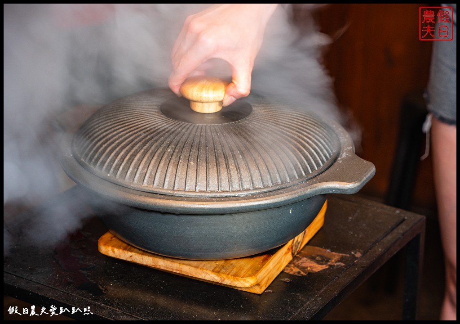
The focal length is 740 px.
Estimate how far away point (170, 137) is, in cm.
72.4
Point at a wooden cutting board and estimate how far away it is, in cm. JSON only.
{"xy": [219, 270], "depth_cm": 74.1}
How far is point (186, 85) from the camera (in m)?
0.759
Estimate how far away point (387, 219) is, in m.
0.872
